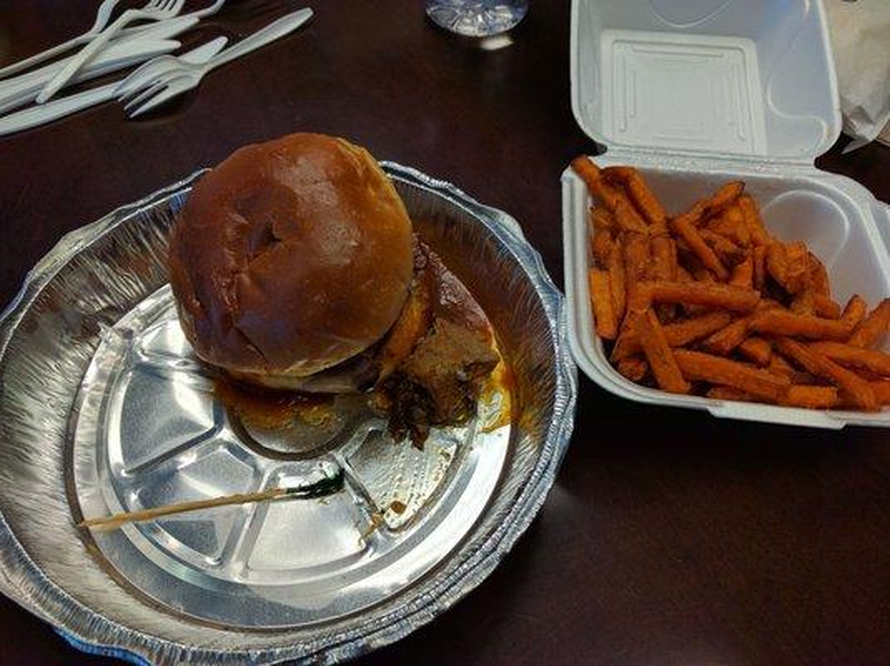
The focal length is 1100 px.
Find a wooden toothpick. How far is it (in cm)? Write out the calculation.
Position in the image: (210, 503)
Endpoints: (77, 523), (340, 483)
Apparent span = √((340 − 77)² + (523 − 483)²) = 266 px
Physical span ≈ 11.4 cm
Distance = focal length × physical span ÷ apparent span = 1100 × 11.4 ÷ 266 = 47.1 cm
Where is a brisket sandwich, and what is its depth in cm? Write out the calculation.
Position in the image: (325, 287)
Endpoints: (195, 190), (478, 393)
Apparent span = √((478 − 195)² + (393 − 190)²) = 348 px
Physical span ≈ 14.2 cm
Distance = focal length × physical span ÷ apparent span = 1100 × 14.2 ÷ 348 = 44.9 cm
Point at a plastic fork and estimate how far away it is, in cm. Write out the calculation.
Position in the image: (190, 75)
Endpoints: (120, 100), (311, 14)
Apparent span = √((311 − 120)² + (100 − 14)²) = 209 px
Physical span ≈ 11.9 cm
Distance = focal length × physical span ÷ apparent span = 1100 × 11.9 ÷ 209 = 62.6 cm
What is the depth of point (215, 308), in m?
0.440
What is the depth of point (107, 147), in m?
0.605
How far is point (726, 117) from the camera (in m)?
0.638
